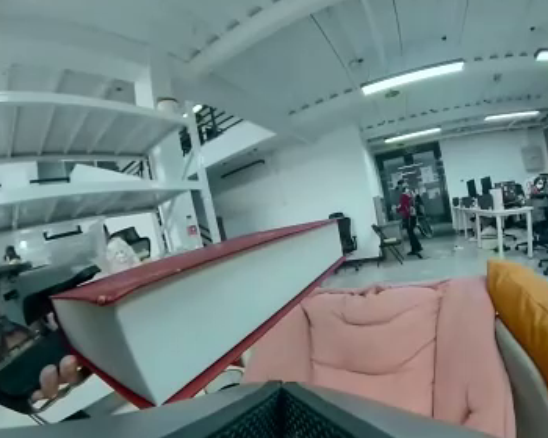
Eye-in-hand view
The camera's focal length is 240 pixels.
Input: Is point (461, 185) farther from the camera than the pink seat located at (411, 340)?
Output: yes
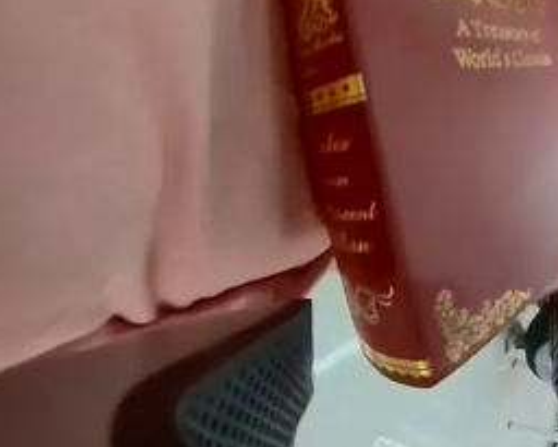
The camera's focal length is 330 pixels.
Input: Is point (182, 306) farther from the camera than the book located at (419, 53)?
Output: yes
